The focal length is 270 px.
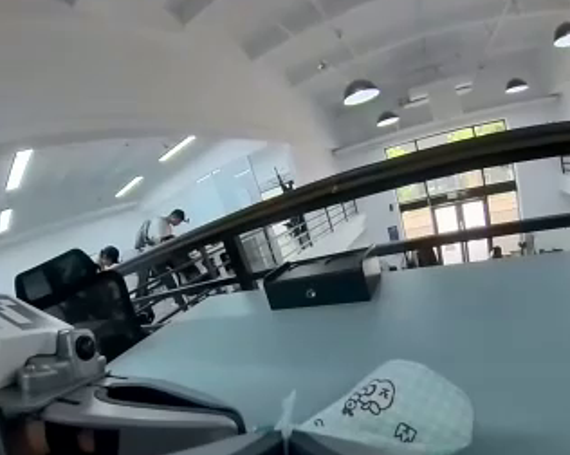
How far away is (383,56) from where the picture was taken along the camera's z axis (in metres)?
4.890

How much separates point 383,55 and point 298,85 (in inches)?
67.23

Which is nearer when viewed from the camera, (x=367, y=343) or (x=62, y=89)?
(x=367, y=343)

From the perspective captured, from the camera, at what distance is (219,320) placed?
69.3cm

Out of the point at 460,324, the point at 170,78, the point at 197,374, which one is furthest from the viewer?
the point at 170,78

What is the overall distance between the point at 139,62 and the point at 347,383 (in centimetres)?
397.6

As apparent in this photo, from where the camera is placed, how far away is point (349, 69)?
5159 mm

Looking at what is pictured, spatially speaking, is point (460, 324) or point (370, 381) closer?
point (370, 381)

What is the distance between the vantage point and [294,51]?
4.526m

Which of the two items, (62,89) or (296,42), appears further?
(296,42)

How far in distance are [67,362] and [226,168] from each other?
5.876 metres

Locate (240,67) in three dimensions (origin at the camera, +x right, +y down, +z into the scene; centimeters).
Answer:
(-70.7, -265.4, 441.3)

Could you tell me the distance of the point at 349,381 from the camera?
1.008ft

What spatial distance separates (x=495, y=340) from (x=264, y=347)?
0.379 m

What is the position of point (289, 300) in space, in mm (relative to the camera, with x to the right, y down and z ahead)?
(11, 166, 611)

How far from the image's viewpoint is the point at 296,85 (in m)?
5.487

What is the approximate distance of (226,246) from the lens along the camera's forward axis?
1.044 m

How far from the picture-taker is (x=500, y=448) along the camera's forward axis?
0.144 m

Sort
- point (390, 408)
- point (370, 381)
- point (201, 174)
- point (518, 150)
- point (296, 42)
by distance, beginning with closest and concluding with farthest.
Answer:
point (390, 408)
point (370, 381)
point (518, 150)
point (296, 42)
point (201, 174)

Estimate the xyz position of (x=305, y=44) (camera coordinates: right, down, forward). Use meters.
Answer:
(0.333, -3.071, 4.388)

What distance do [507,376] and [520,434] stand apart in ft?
0.267

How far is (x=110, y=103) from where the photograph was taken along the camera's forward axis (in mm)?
2746

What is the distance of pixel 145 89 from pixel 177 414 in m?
3.831
